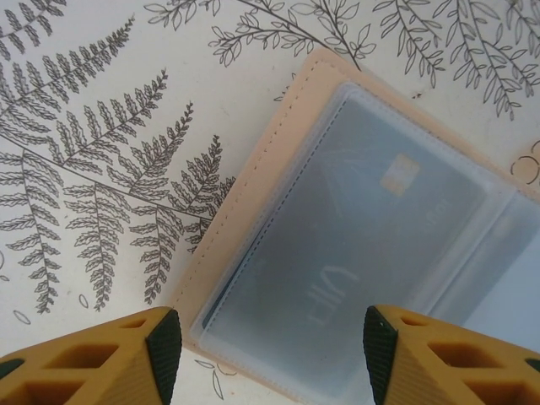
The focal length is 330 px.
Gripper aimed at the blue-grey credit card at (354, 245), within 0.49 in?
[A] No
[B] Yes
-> A
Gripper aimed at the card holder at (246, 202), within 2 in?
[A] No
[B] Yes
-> B
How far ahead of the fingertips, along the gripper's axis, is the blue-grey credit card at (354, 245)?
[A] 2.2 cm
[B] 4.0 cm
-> A
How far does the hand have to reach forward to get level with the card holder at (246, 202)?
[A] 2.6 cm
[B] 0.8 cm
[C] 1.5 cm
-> A
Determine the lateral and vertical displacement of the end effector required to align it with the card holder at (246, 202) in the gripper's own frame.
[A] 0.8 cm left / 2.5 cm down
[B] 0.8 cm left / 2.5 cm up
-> B
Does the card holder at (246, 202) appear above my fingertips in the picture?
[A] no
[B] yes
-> B
